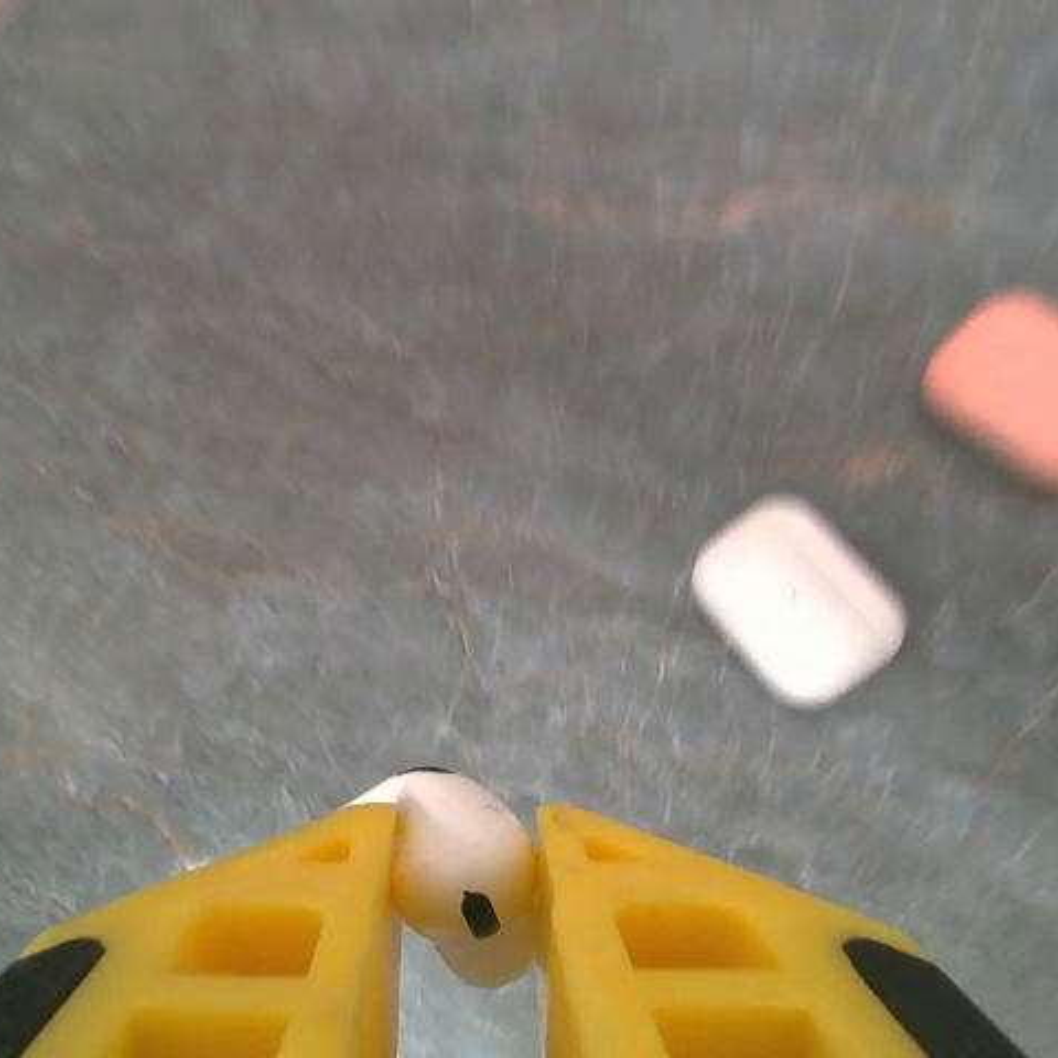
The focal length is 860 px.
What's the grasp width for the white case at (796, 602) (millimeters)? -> 60 millimeters
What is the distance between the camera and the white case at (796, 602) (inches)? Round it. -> 10 inches
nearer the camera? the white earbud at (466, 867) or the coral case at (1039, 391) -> the white earbud
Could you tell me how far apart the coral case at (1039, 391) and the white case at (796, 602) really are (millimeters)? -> 97 millimeters
